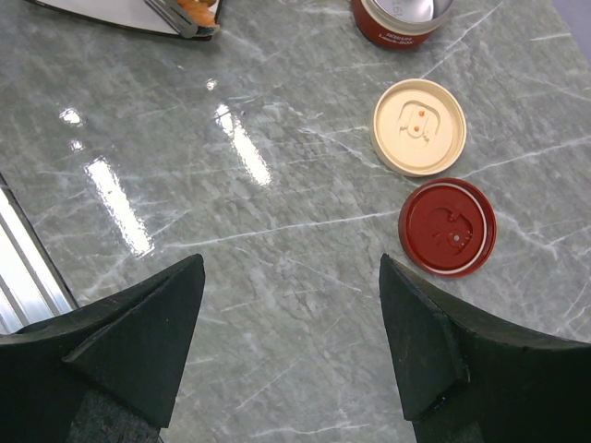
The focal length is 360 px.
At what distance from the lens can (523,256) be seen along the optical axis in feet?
1.492

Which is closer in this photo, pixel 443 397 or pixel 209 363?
pixel 443 397

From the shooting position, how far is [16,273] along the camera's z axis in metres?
0.371

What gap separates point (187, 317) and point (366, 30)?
1.375 feet

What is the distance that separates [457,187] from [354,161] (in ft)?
0.423

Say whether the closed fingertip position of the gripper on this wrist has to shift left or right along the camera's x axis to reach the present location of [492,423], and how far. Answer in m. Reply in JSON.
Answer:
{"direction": "right", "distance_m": 0.039}

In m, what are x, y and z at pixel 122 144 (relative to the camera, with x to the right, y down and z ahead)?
(-0.198, -0.083, 0.398)

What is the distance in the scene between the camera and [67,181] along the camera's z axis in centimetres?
38.7

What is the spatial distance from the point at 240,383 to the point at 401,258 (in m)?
0.230

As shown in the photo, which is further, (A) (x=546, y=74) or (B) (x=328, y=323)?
(A) (x=546, y=74)

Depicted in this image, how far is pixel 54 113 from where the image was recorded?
1.282 ft

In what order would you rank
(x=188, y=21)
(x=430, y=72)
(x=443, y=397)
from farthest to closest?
1. (x=430, y=72)
2. (x=188, y=21)
3. (x=443, y=397)

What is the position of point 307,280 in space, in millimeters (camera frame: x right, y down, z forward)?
(5, 69, 414)

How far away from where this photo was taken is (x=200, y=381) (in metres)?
0.389

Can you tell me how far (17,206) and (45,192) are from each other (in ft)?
0.105

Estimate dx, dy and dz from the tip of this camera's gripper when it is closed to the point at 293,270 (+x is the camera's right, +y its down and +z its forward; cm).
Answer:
(-0.5, 4.0, 26.3)

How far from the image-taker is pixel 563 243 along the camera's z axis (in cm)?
46.4

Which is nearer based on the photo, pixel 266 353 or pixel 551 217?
pixel 266 353

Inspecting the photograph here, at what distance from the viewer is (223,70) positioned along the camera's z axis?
42.0cm

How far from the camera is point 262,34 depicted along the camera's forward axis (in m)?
0.431

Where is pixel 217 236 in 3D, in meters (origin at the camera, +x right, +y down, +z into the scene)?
(-0.094, 0.019, 0.404)

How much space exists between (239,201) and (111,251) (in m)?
0.147

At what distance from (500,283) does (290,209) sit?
27.6cm

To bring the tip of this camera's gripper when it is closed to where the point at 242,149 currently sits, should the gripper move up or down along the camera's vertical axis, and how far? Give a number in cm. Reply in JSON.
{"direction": "up", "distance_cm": 9.8}

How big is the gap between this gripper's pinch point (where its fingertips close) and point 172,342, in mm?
54

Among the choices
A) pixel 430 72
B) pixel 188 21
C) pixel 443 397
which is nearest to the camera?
pixel 443 397

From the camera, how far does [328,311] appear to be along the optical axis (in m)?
0.414
